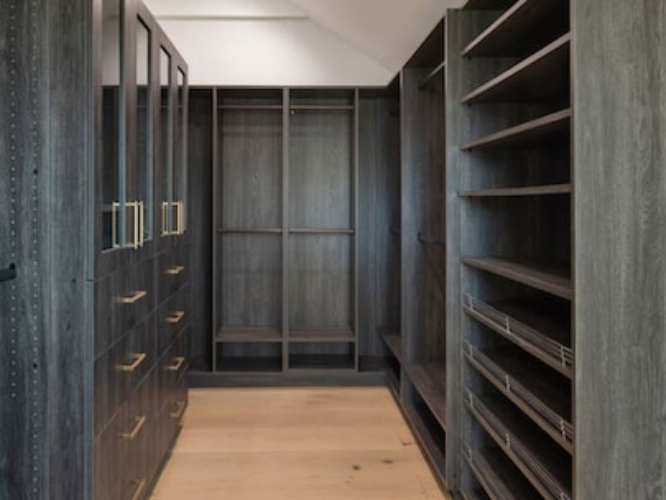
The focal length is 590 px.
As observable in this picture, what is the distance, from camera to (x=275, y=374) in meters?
3.97

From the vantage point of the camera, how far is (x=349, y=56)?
428 centimetres

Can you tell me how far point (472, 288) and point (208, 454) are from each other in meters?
1.51

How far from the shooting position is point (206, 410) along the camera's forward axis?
352 centimetres

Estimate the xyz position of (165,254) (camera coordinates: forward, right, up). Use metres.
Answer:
(2.65, -0.77, -0.02)

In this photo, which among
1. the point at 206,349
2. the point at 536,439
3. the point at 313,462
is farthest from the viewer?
the point at 206,349

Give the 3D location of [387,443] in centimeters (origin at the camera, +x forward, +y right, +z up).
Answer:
(313, 27, -100)

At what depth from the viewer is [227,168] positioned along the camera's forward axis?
4270 millimetres

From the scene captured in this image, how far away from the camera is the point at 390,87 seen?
4007 millimetres

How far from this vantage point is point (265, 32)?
4.23 meters

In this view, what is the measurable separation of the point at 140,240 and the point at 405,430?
190cm

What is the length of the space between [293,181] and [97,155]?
2.70 m

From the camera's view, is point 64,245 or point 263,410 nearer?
point 64,245

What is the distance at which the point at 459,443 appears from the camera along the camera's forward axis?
2.52 metres

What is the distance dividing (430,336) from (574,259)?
2.08 metres

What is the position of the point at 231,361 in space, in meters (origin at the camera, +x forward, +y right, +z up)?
(4.23, -0.74, -0.80)

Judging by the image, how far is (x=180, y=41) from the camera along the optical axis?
4153 mm

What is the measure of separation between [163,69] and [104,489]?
1.81 metres

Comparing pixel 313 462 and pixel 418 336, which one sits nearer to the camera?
pixel 313 462

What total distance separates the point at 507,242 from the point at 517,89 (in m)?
0.63

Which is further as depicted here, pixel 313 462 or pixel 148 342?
pixel 313 462

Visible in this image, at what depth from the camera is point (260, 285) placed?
434cm

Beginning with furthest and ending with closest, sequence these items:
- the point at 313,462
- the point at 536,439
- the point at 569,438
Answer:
the point at 313,462, the point at 536,439, the point at 569,438
